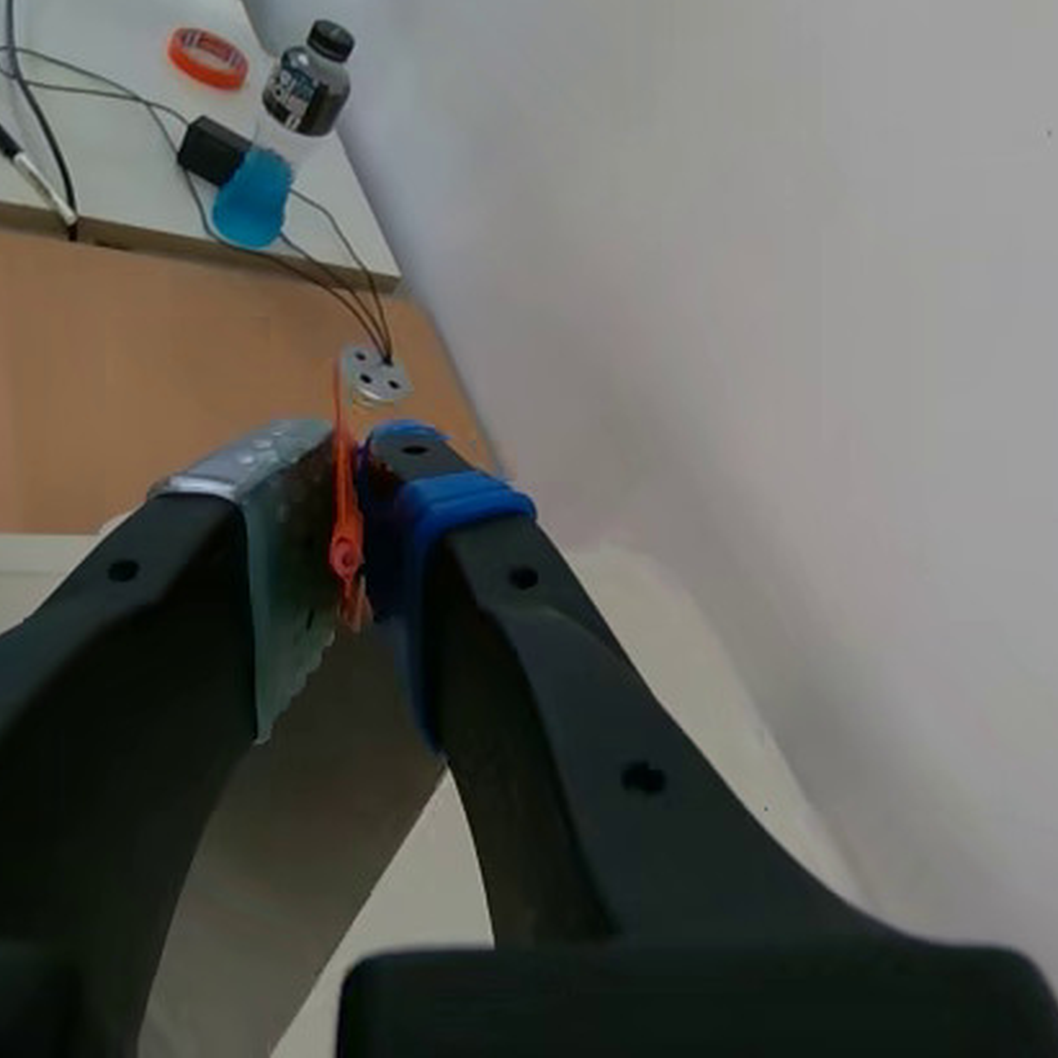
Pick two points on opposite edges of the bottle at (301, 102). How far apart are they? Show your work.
Physical size ~ 22.1 cm
Endpoints: (239, 243), (336, 24)
Size in pixels = sqrt((336 - 239)**2 + (243 - 24)**2) = 240 px
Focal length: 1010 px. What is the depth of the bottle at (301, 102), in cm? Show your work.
Distance = focal length * physical size / size in pixels = 1010 * 22.1 / 240 = 93.0 cm
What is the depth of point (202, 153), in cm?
97.5
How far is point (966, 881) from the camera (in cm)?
59.0
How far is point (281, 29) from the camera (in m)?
1.35
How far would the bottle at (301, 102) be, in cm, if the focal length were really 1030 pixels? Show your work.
Distance = focal length * physical size / size in pixels = 1030 * 22.1 / 240 = 94.8 cm
